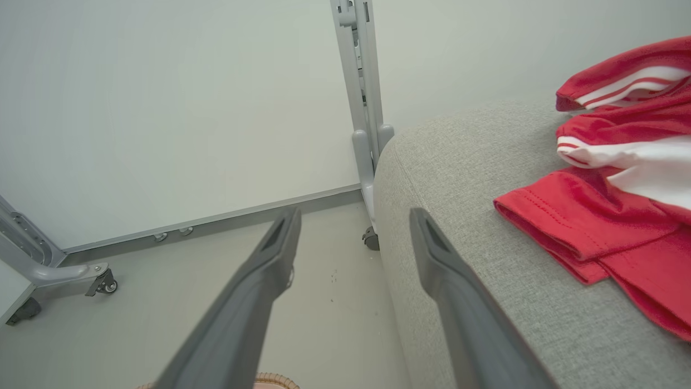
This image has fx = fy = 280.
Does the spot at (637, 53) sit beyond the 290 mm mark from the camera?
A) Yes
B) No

B

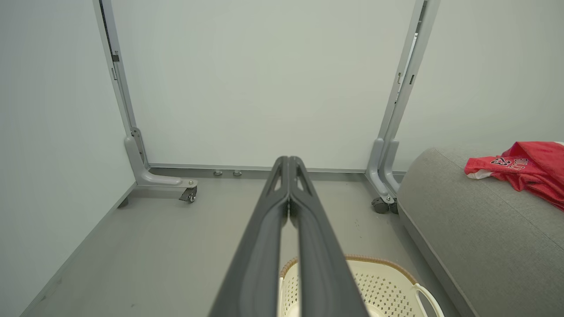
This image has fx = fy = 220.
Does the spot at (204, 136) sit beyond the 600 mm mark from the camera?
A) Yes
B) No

A

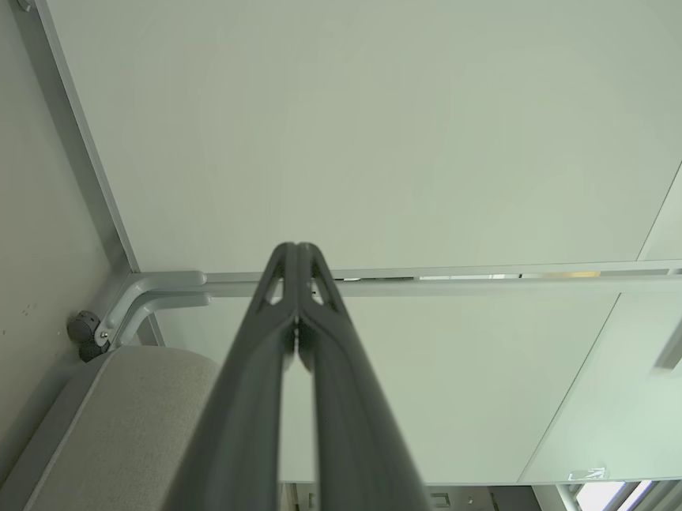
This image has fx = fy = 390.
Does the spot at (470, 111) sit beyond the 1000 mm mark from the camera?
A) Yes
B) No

B

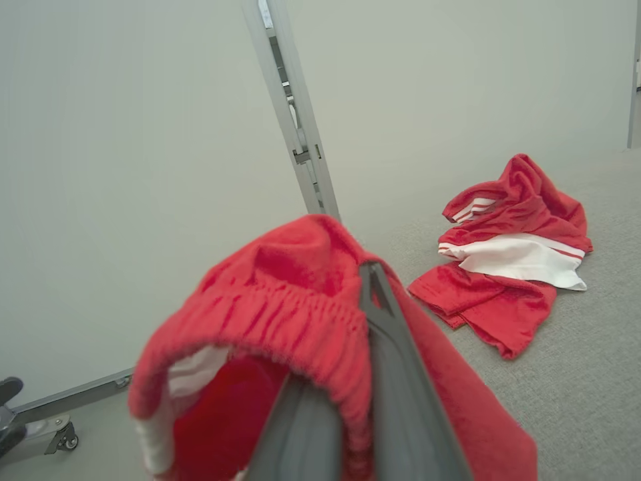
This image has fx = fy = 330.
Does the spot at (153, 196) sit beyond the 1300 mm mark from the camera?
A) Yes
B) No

B

